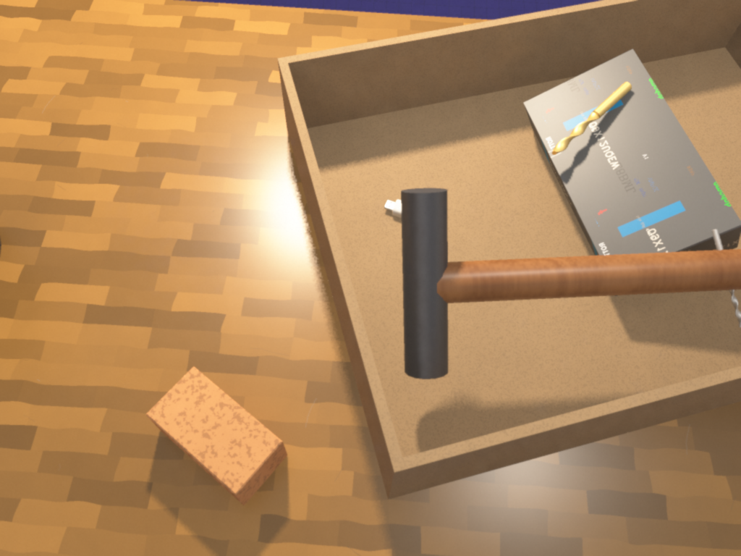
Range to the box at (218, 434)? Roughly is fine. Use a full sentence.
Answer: Relative to the camera, the box at (218, 434) sits at a depth of 0.39 metres.
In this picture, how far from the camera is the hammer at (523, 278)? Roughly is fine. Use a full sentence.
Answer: The camera is separated from the hammer at (523, 278) by 0.39 metres.
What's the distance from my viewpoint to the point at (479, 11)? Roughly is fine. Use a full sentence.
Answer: Measured from the camera, the point at (479, 11) is 1.90 metres away.
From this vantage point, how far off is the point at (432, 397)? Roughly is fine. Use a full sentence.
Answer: The depth of the point at (432, 397) is 0.44 metres.
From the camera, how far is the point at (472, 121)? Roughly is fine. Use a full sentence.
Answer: From where the picture was taken, the point at (472, 121) is about 0.55 metres away.
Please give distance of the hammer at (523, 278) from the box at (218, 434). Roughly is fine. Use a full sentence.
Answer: The real-world distance between the hammer at (523, 278) and the box at (218, 434) is approximately 0.20 metres.
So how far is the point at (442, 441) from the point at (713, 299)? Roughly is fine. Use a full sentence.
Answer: The distance separating the point at (442, 441) and the point at (713, 299) is roughly 0.22 metres.
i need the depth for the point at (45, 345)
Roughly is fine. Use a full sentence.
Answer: The range from the camera to the point at (45, 345) is 0.45 metres.
